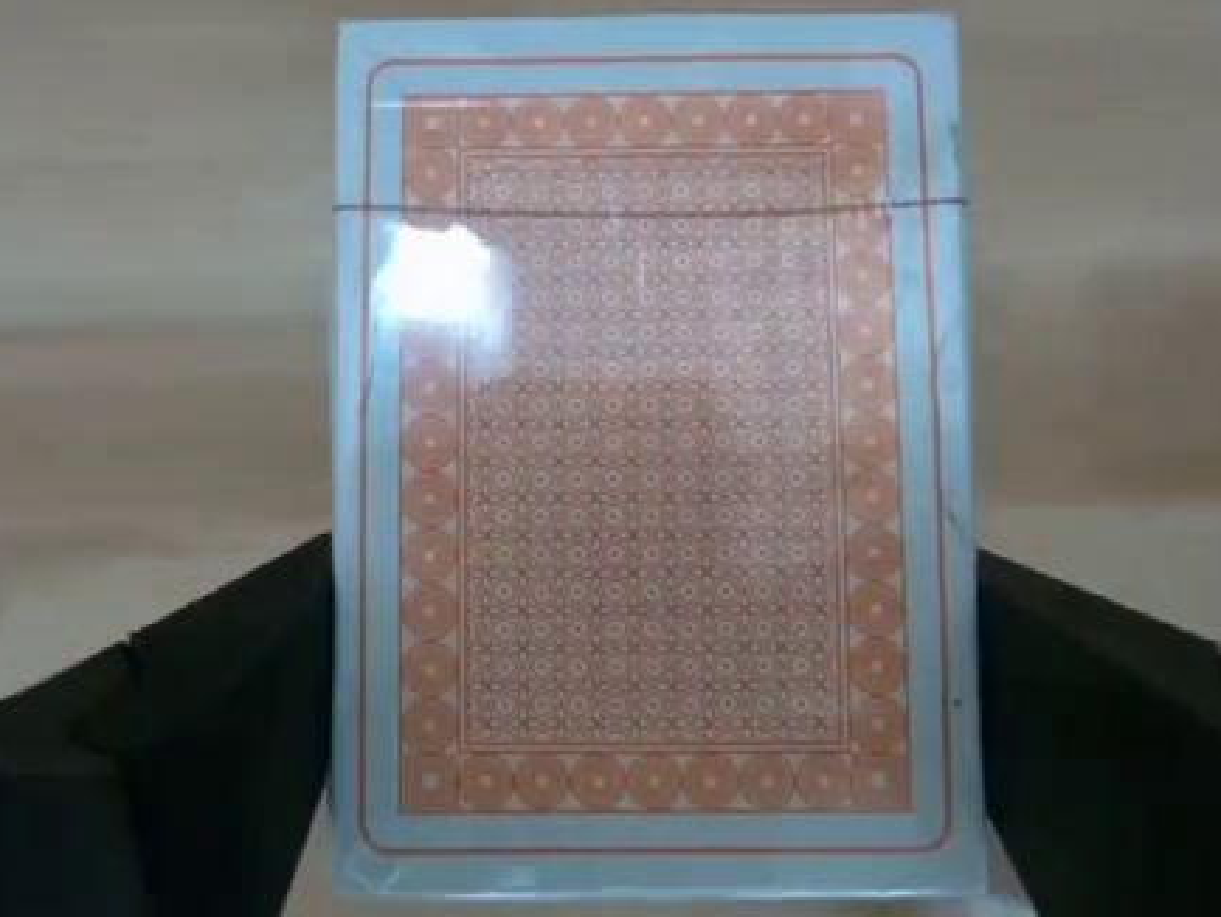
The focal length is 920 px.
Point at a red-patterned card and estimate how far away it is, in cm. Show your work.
Position in the image: (659, 682)
Edges: (339, 457), (966, 457)
Apparent size = 966 - 339 = 627 px
Physical size: about 6.2 cm
Depth = focal length * physical size / apparent size = 920 * 6.2 / 627 = 9.1 cm
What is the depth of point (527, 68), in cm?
9.5
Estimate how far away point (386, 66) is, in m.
0.095
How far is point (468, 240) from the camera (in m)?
0.093
